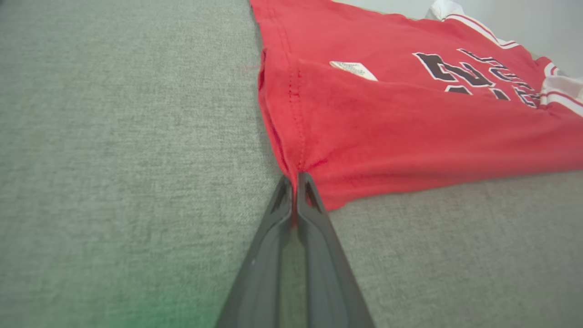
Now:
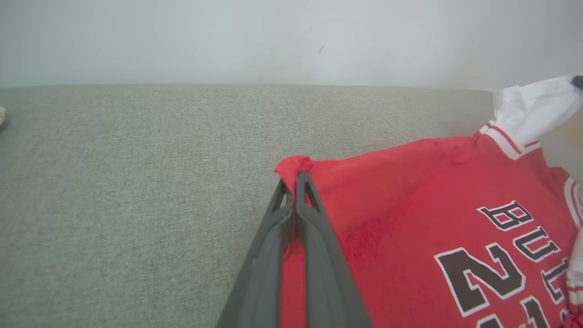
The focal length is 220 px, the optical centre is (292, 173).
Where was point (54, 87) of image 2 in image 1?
out of view
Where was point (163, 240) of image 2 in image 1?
[172, 37]
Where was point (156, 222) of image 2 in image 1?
[167, 27]
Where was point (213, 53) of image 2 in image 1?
out of view
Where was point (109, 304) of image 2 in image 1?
[113, 63]
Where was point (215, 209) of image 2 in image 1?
[225, 29]
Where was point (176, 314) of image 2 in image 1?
[175, 79]
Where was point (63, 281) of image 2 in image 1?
[73, 46]
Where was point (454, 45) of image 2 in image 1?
out of view
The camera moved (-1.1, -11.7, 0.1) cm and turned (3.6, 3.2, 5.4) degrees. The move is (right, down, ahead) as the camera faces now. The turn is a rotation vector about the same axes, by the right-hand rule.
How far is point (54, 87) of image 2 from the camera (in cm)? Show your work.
Same point in image 1: out of view, so can't triangulate
Estimated depth ≈ 23.4 cm
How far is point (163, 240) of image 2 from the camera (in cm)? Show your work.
Same point in image 1: (172, 37)
Lens distortion: small
Without the rotation = (172, 37) rotated by (-3.6, -3.2, -5.4) degrees = (148, 63)
Disparity in y = 63 - 240 = -177 px
Pixels from centre = 63 - 173 = -110 px
Depth = (focal length * move down - pixels from centre * move ahead) / disparity = (220 * (-11.7) - (-110) * 0.1) / (-177) = (-2574 - (-11)) / (-177) = -2563 / (-177) = 14.5 cm
